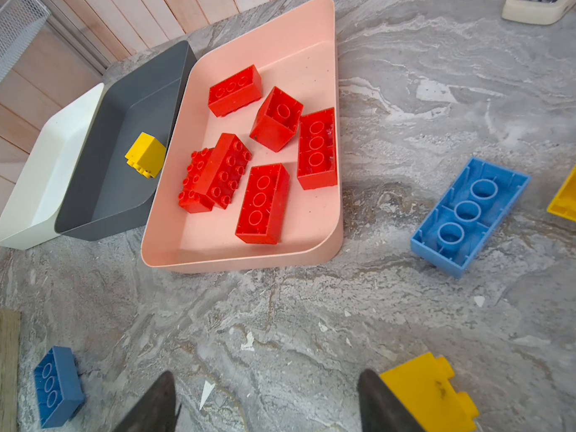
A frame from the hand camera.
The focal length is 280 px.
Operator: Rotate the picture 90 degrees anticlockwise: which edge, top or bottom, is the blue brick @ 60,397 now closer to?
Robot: bottom
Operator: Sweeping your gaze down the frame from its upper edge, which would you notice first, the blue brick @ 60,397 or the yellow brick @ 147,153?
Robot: the yellow brick
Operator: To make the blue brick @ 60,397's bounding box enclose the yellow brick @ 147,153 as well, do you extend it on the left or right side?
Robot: right
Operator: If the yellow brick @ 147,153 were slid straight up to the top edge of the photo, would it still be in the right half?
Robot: no
